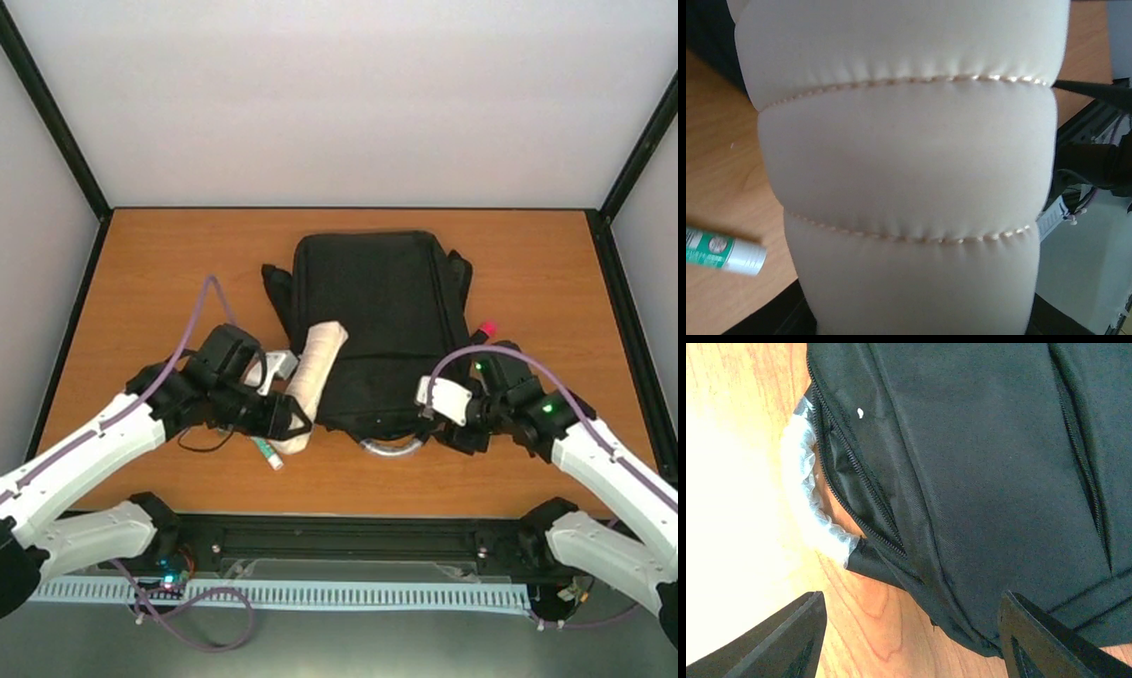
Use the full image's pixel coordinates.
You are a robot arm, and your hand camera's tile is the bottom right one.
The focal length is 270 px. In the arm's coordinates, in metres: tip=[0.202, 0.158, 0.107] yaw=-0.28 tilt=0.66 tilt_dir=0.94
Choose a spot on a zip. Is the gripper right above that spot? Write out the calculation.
Zip: pixel (858, 469)
Spot straight below the gripper: (879, 583)
Offset right in the image ≈ -0.017 m
Offset up in the image ≈ 0.066 m
Image right, in the arm's axes = (cos(yaw), sin(yaw)) = (cos(-0.28), sin(-0.28)) = (0.961, -0.276)
Image up, in the arm's axes = (-sin(yaw), cos(yaw)) = (0.276, 0.961)
Move = offset right × image right + offset up × image up = -0.017 × (0.961, -0.276) + 0.066 × (0.276, 0.961) = (0.002, 0.068) m
Target = tip + move = (0.202, 0.158) + (0.002, 0.068) = (0.204, 0.226) m
Length of the move = √(0.002² + 0.068²) = 0.068 m
Lined up (within 0.02 m)? 0.068 ≥ 0.02, so no
